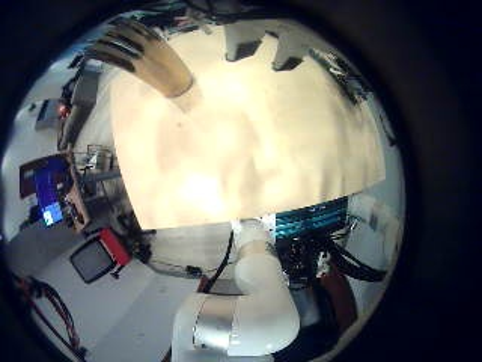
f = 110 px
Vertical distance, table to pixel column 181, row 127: 0 cm
